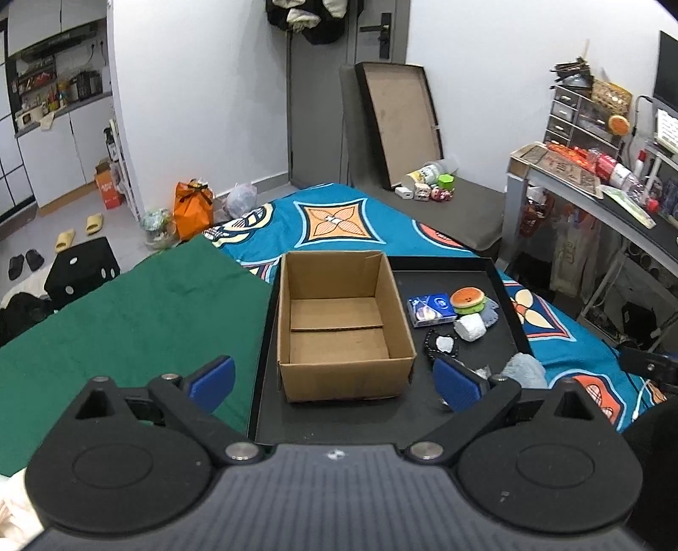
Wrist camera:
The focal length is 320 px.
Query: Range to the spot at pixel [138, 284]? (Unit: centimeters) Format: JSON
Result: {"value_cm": 52.9}
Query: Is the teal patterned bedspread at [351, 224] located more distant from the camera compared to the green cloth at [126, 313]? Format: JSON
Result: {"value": true}
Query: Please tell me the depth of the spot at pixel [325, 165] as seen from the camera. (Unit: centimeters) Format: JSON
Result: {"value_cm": 153.9}
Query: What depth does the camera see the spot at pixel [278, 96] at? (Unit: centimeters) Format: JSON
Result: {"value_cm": 144.8}
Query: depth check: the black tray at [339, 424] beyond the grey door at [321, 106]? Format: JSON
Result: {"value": false}
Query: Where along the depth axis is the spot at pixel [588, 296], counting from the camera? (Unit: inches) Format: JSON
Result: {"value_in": 26.5}
